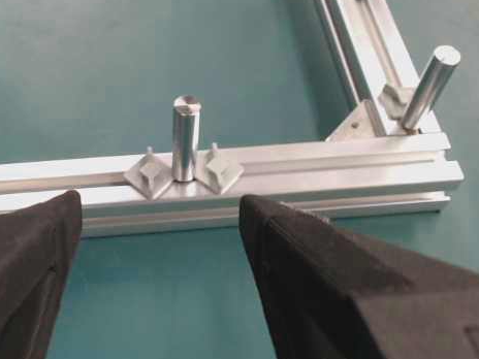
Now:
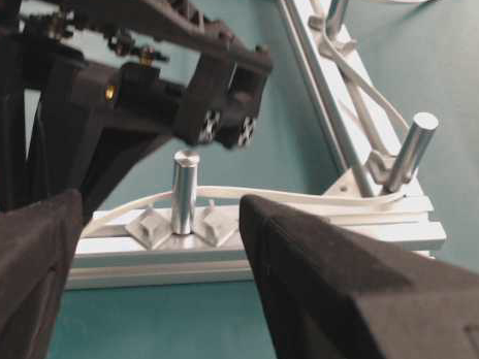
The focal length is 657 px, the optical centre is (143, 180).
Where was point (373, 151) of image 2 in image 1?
[387, 83]
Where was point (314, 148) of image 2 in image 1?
[323, 76]
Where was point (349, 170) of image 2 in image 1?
[361, 104]
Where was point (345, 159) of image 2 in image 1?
[357, 90]
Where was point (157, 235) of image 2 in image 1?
[157, 184]
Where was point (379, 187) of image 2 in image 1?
[393, 123]
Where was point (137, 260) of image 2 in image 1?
[137, 210]
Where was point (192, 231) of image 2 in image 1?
[194, 178]
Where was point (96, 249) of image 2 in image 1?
[95, 199]
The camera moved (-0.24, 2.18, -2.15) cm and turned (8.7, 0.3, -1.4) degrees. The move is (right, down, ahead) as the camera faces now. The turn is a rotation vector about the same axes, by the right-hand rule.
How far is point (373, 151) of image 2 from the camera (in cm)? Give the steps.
In image 1: (387, 83)
Lens distortion: small
Corrected for the turn = (387, 83) rotated by (-8.7, -0.3, 1.4) degrees = (382, 189)
Shift in y = 189 − 151 = 38 px
Pixels from centre = 189 − 180 = 9 px
Depth = (focal length × move down − pixels from centre × move ahead) ÷ shift = (657 × 2.18 − 9 × (-2.15)) ÷ 38 = (1432.26 − (-19.35)) ÷ 38 = 1451.61 ÷ 38 = 38.2 cm
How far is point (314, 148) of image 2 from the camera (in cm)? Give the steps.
In image 1: (323, 76)
Lens distortion: small
Corrected for the turn = (323, 76) rotated by (-8.7, -0.3, 1.4) degrees = (318, 181)
Shift in y = 181 − 148 = 33 px
Pixels from centre = 181 − 180 = 1 px
Depth = (focal length × move down − pixels from centre × move ahead) ÷ shift = (657 × 2.18 − 1 × (-2.15)) ÷ 33 = (1432.26 − (-2.15)) ÷ 33 = 1434.41 ÷ 33 = 43.5 cm
